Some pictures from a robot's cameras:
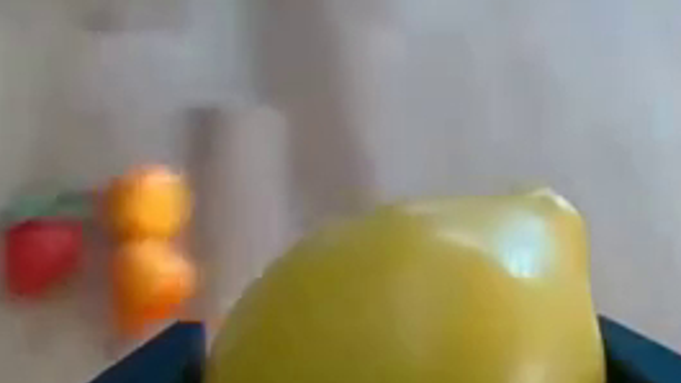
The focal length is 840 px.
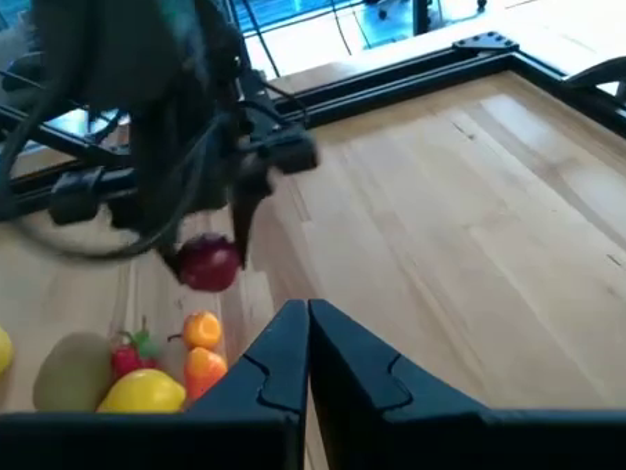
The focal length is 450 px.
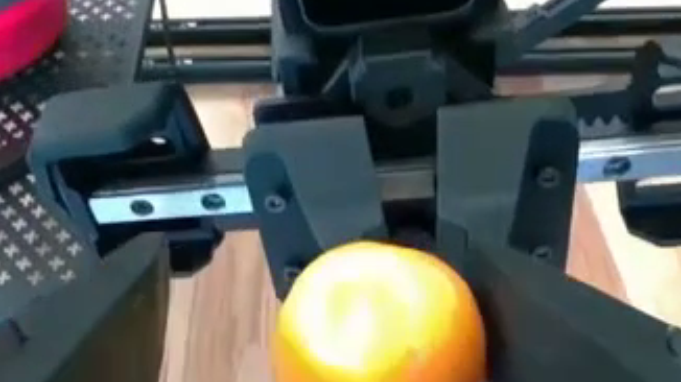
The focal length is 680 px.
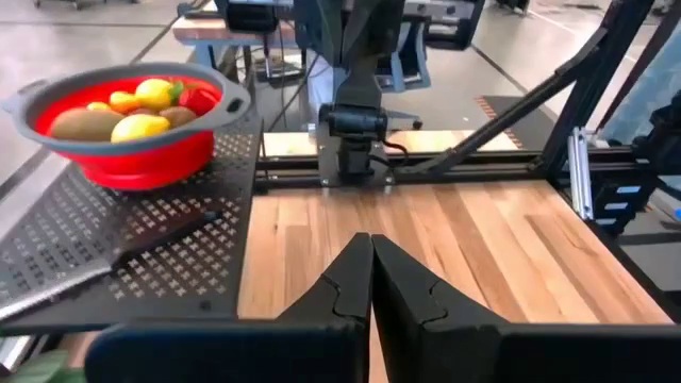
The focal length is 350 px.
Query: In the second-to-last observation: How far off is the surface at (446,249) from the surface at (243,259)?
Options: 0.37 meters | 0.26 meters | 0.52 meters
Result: 0.37 meters
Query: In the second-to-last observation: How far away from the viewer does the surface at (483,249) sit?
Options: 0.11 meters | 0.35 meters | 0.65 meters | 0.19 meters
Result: 0.11 meters
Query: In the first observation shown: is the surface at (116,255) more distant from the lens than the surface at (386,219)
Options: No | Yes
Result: Yes
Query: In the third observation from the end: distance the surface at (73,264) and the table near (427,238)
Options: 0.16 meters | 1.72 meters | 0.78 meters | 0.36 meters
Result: 0.36 meters
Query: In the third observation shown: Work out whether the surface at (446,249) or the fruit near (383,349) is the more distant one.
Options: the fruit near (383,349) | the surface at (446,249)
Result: the surface at (446,249)
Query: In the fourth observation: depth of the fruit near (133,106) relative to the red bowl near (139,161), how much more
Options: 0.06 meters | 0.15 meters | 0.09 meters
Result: 0.06 meters
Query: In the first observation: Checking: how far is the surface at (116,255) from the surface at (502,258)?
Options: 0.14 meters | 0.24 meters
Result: 0.24 meters
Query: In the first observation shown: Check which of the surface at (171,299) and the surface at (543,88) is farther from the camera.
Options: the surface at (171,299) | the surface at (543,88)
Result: the surface at (543,88)
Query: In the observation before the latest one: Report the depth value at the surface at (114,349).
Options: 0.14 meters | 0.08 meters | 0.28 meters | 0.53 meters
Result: 0.08 meters
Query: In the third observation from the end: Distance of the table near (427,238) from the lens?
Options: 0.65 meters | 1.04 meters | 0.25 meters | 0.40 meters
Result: 0.40 meters
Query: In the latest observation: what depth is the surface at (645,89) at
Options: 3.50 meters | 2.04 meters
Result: 2.04 meters
